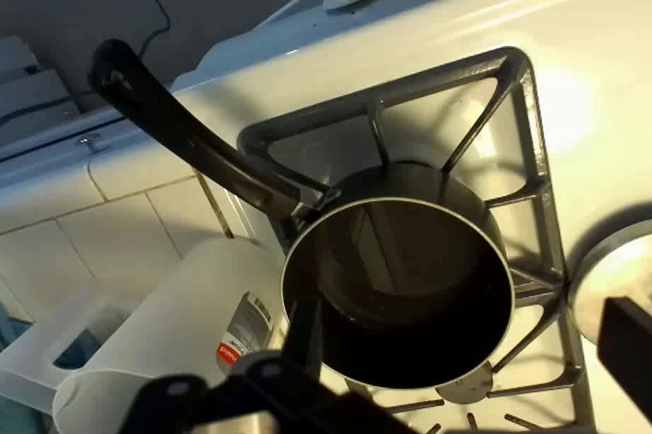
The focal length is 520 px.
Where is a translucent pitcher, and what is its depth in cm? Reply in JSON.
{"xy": [157, 335], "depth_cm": 38.5}
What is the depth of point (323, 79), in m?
0.438
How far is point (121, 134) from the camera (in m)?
0.509
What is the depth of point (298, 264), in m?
0.431
